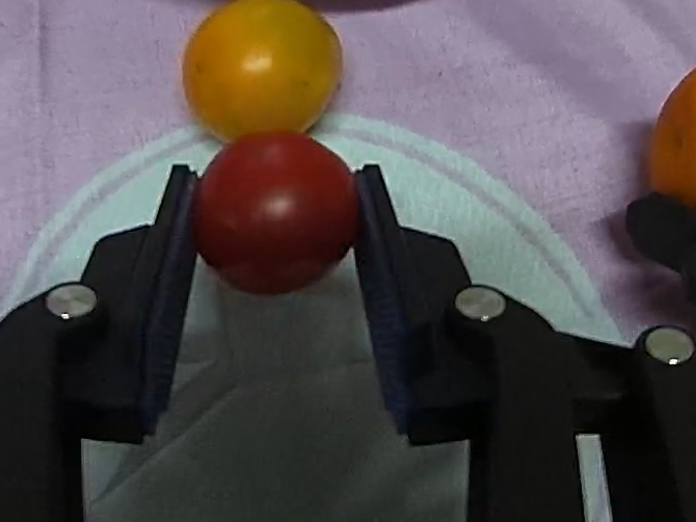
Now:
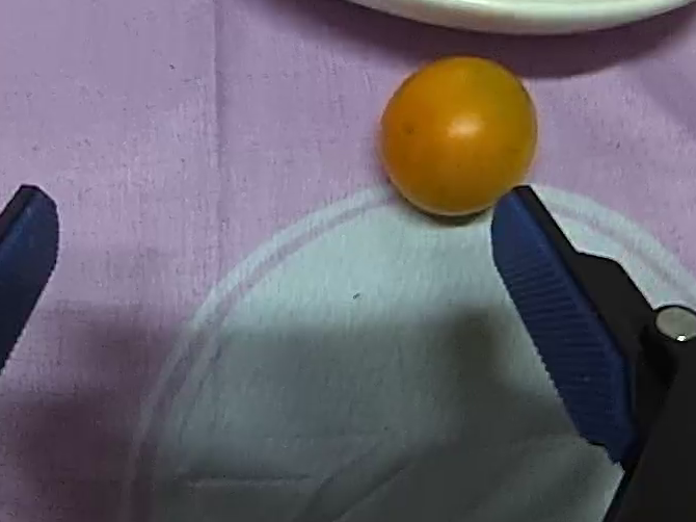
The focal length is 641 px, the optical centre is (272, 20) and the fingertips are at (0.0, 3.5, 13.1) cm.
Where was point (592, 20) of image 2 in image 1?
out of view
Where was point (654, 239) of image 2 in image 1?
[479, 166]
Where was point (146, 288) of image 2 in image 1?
out of view
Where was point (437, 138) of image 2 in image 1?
[228, 75]
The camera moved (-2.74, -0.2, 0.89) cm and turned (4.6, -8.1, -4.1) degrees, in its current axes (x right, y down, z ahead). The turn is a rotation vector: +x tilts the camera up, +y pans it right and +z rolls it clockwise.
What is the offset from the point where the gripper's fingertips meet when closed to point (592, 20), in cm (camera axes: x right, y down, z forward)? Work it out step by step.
In image 1: out of view, so can't triangulate
Depth ≈ 15.3 cm
Right of the camera ≈ 8.4 cm
Down from the camera ≈ 0.0 cm
From the fingertips = (right, down, depth) − fingertips = (8.4, 0.0, 15.3) − (0.0, 3.5, 13.1) = (8.4, -3.5, 2.2) cm
Between the fingers? no
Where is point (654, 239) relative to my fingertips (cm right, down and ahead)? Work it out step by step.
In image 1: (479, 166)
Lens distortion: too large to triangulate
Depth ≈ 14.2 cm
Right of the camera ≈ 10.3 cm
Down from the camera ≈ 5.9 cm
From the fingertips = (right, down, depth) − fingertips = (10.3, 5.9, 14.2) − (0.0, 3.5, 13.1) = (10.3, 2.4, 1.1) cm
Between the fingers? no
